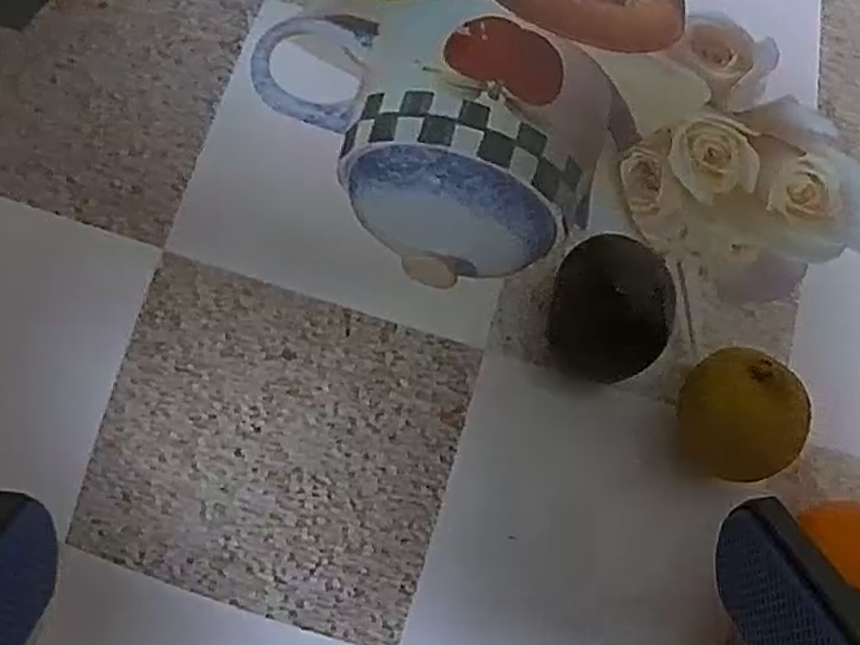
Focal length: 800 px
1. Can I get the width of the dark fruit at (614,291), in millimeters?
Somewhere near 23 millimeters.
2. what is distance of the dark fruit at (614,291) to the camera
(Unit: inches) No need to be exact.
Maybe 5 inches.
